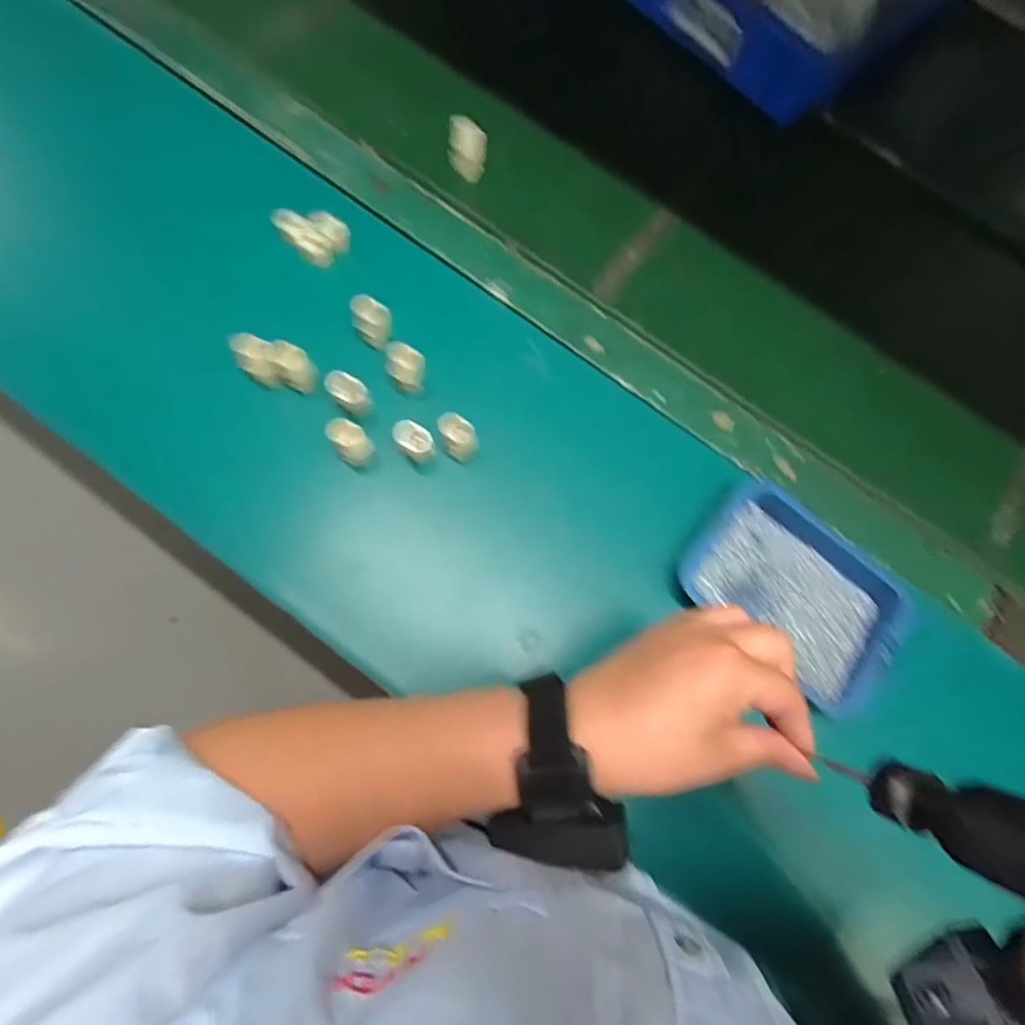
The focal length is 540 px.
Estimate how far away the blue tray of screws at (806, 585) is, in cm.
42.5
